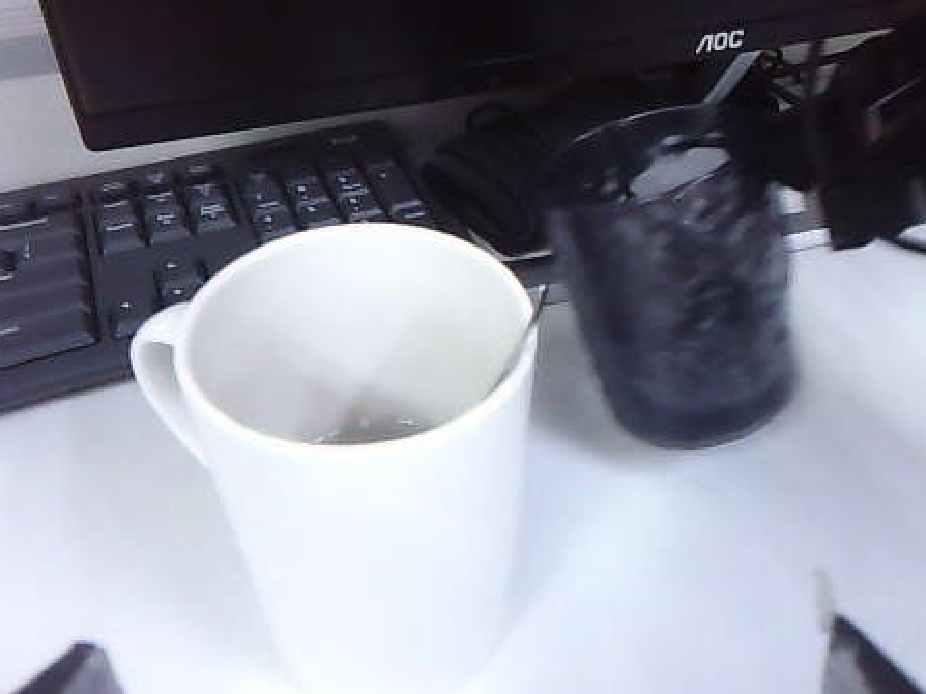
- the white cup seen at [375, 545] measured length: 13.6 cm
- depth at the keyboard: 37.8 cm
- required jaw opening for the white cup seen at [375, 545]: 8.3 cm
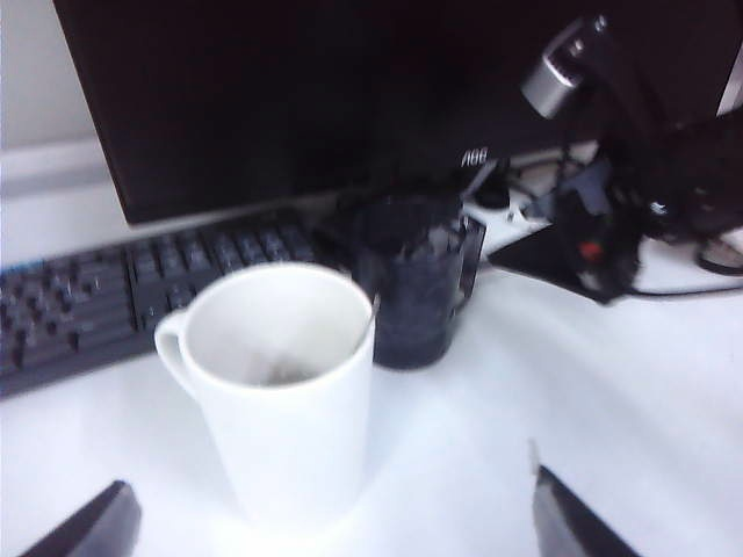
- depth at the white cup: 28.2 cm
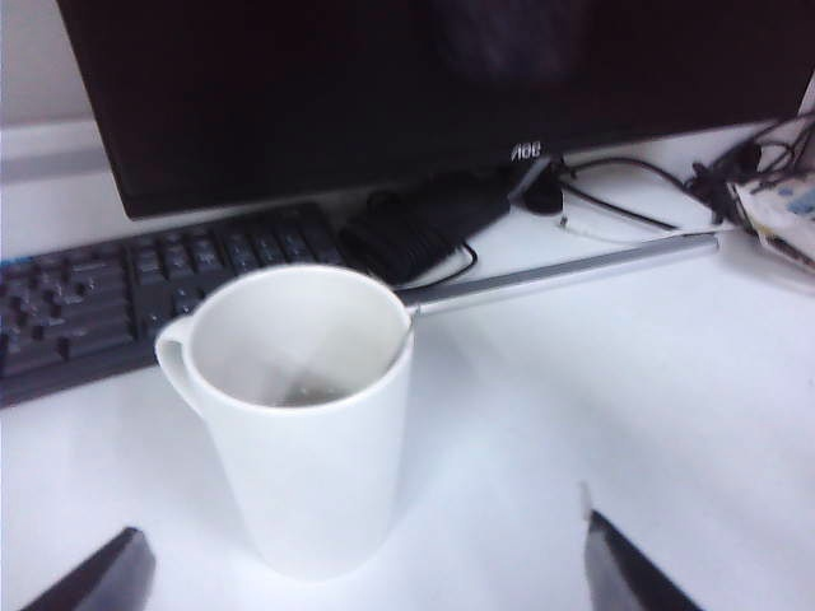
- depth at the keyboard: 37.3 cm
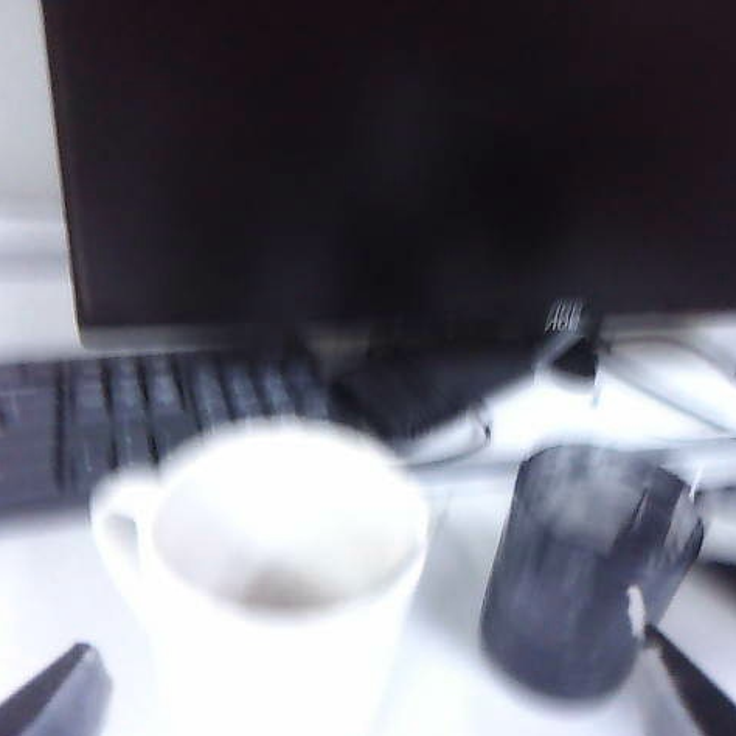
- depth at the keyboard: 37.0 cm
